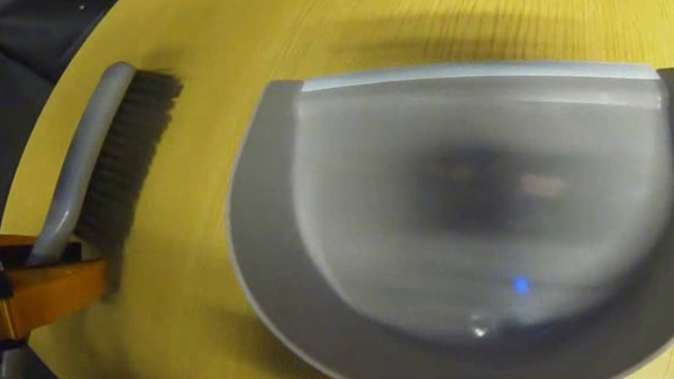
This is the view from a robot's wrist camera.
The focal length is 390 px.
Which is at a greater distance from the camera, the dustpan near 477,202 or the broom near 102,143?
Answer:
broom
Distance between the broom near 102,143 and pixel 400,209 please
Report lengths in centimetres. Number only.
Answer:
21.7
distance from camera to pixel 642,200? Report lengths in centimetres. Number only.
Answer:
12.5
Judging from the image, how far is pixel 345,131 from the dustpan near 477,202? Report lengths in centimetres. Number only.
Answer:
7.5
